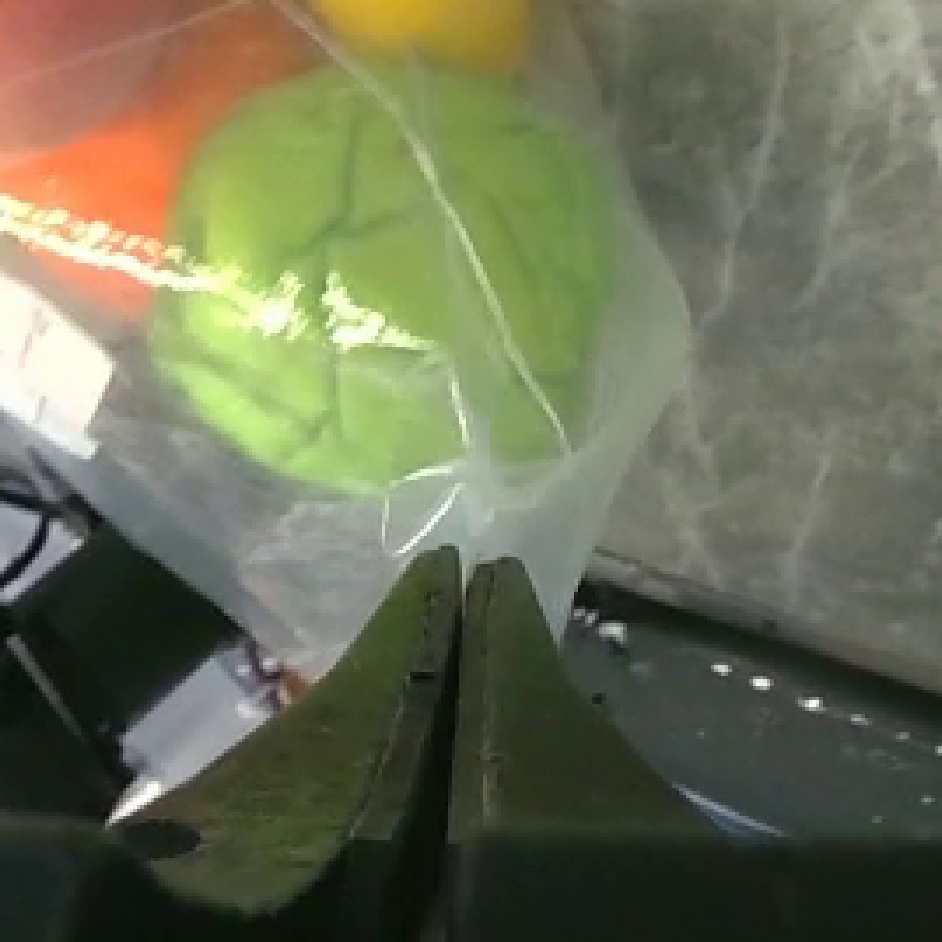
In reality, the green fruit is 6.5 centimeters wide.
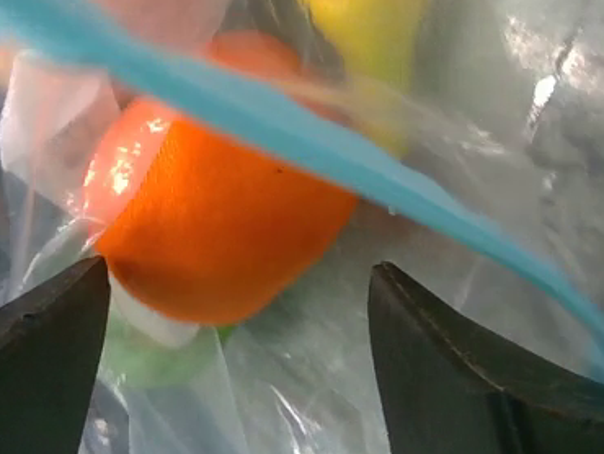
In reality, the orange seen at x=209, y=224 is 5.5 centimeters wide.
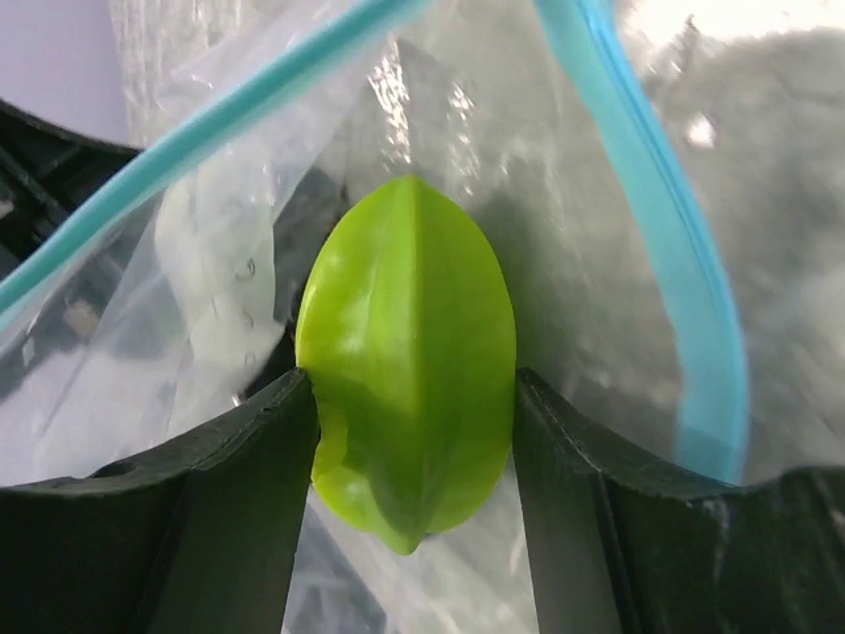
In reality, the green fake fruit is 5.4 centimeters wide.
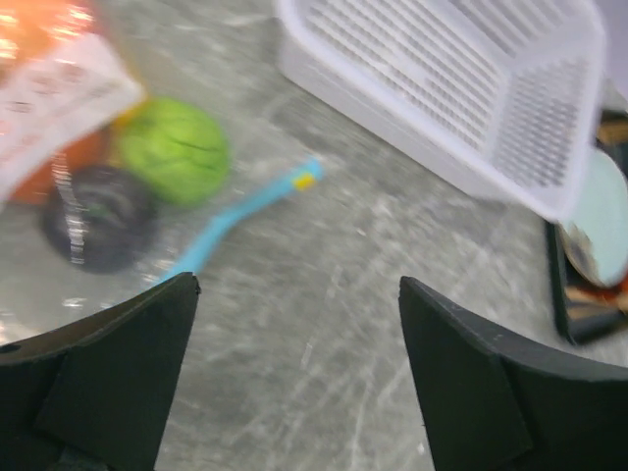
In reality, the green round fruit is 6.4 centimeters wide.
